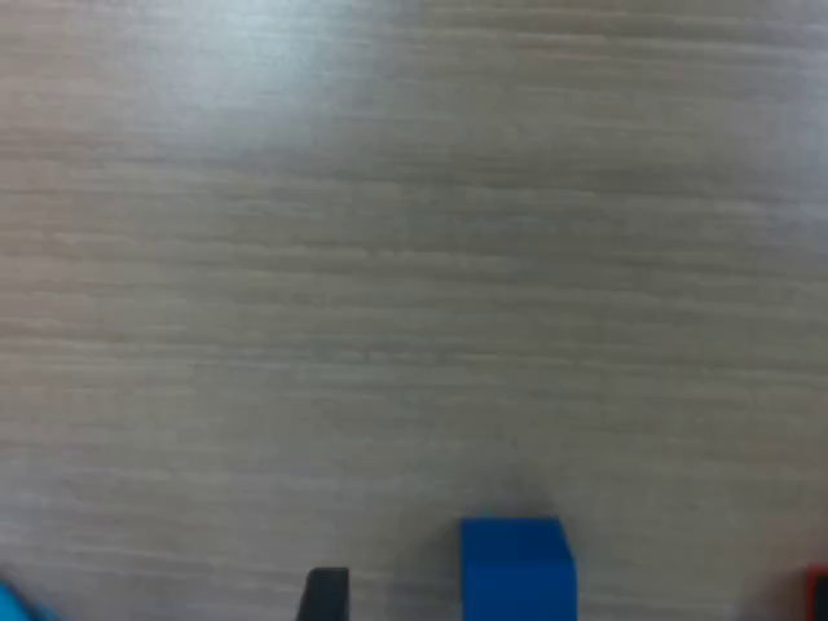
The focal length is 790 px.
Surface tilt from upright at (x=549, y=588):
75°
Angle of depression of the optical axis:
83°
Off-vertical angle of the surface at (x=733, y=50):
90°
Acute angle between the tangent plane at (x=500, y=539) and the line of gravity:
2°
